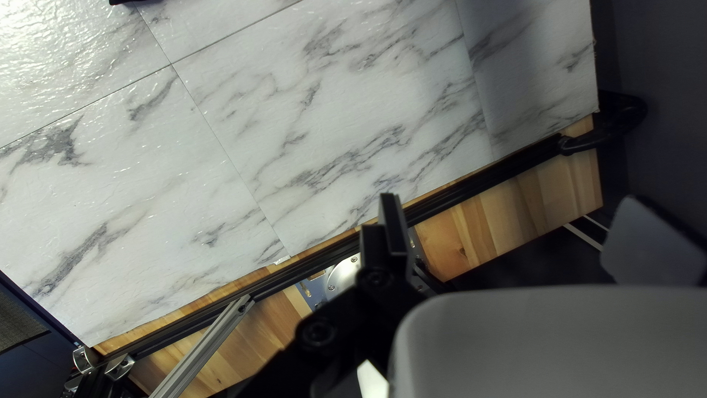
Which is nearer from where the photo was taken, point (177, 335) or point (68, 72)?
point (68, 72)

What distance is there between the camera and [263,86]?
0.43 meters

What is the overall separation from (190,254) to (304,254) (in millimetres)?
149

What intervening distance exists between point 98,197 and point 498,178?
502 mm

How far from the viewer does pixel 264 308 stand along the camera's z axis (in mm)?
572

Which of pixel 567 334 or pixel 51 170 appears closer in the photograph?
pixel 567 334

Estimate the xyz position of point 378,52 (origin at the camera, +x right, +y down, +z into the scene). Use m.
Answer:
(0.041, -0.167, 0.436)

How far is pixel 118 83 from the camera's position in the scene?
1.317ft

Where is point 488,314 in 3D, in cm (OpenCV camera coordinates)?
(2.8, 2.2, 7.5)

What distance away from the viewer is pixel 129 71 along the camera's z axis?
39.9 cm

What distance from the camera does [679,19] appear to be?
0.44 metres

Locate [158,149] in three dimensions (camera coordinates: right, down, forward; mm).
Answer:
(-207, -59, 438)

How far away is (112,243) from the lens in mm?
476

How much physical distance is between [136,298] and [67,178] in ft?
0.59

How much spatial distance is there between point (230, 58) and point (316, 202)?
197mm

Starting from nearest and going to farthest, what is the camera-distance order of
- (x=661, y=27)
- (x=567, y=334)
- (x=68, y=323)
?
(x=567, y=334), (x=661, y=27), (x=68, y=323)

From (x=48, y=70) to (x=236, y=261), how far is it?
0.957ft

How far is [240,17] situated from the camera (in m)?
0.40

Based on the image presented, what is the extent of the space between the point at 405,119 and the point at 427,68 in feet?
0.21

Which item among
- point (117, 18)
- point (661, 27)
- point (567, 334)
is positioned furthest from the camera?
point (661, 27)

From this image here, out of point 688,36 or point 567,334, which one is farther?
point 688,36

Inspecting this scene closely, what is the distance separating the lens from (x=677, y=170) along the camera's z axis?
0.53 metres

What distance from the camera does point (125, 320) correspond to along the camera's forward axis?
0.53 meters
